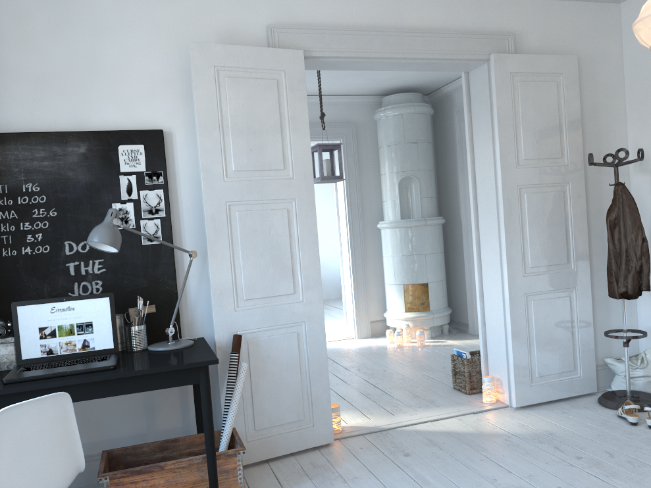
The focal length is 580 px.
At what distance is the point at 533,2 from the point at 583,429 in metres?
2.80

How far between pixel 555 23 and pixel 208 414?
342cm

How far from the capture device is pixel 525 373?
3.87m

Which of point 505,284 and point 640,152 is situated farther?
point 640,152

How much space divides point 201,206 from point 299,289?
2.42 feet

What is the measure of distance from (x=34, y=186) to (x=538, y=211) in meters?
3.05

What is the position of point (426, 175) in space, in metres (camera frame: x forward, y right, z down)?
(6.48, 1.12, -0.76)

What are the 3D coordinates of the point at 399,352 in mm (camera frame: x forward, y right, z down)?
(5902, 755, 1100)

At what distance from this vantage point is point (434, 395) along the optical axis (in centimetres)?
432

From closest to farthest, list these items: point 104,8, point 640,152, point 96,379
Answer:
point 96,379 < point 104,8 < point 640,152

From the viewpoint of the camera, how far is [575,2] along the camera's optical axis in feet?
13.4

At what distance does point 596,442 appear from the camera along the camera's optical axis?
10.5 feet

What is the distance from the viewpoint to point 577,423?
3.53 metres

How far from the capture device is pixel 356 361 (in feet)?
18.5

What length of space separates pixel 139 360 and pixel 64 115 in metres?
1.39

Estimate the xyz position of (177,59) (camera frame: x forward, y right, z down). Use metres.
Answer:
(3.28, -0.83, -1.03)

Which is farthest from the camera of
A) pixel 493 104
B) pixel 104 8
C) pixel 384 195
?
pixel 384 195

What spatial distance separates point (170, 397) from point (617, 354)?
313 cm

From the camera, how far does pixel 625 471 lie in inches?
111

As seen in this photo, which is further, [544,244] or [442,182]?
[442,182]

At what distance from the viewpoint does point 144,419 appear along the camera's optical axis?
3.22 meters

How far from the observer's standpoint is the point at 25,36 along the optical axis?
120 inches

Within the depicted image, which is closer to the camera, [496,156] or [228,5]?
[228,5]
